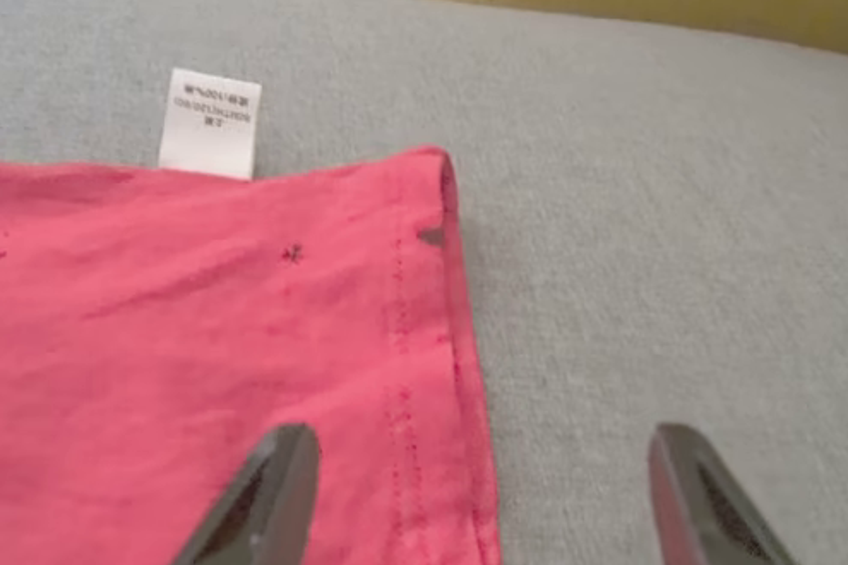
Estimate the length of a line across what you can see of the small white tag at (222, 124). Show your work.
Actual size ≈ 2.7 cm
Opposite edges: (166, 117), (254, 129)
Size in pixels = √((254 - 166)² + (129 - 117)²) = 89 px
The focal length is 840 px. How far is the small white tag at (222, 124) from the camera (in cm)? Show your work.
Distance from the camera = focal length × actual size / size in pixels = 840 × 2.7 / 89 = 25.5 cm
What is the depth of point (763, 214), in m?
0.303
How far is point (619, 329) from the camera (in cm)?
24.4
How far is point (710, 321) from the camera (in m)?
0.256
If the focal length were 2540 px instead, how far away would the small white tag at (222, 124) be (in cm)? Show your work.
Distance from the camera = focal length × actual size / size in pixels = 2540 × 2.7 / 89 = 77.1 cm
